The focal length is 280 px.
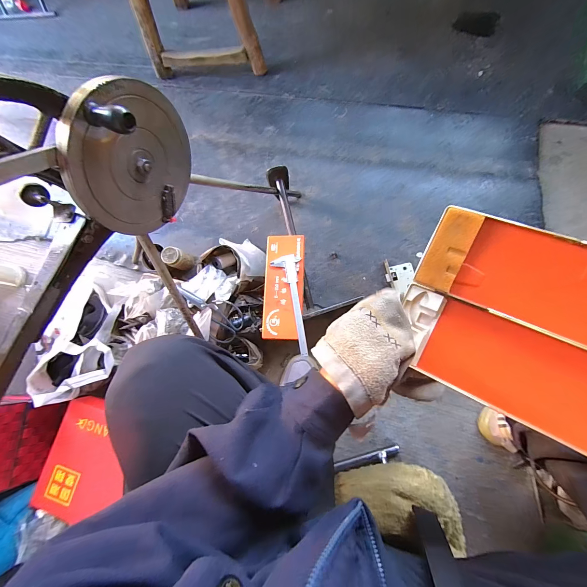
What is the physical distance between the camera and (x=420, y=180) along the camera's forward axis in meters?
0.764

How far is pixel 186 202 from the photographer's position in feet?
2.614

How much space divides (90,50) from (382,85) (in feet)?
3.150

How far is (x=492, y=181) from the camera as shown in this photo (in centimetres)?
73.6

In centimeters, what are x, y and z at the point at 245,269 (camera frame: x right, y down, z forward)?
(-11.3, -5.7, 65.6)

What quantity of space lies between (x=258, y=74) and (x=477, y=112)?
25.34 inches

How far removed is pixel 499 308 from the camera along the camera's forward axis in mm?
291

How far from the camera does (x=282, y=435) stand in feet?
0.876

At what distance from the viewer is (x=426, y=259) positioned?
11.85 inches

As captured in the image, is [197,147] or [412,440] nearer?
[412,440]

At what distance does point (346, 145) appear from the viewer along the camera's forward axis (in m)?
0.782

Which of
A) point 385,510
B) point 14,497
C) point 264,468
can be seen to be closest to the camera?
point 264,468

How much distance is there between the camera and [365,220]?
75.7cm

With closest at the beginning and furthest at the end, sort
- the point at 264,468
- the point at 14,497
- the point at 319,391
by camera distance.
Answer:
the point at 264,468 < the point at 319,391 < the point at 14,497

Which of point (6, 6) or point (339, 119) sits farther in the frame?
point (6, 6)

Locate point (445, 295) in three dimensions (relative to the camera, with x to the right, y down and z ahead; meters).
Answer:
(0.162, 0.002, 0.295)

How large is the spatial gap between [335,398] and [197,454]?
145 mm

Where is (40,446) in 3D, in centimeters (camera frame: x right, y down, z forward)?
(-56.7, 34.2, 61.9)

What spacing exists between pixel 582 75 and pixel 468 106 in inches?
10.86

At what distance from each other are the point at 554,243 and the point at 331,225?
536 mm

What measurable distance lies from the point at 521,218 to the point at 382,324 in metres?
0.668

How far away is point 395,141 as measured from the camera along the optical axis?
0.781 metres
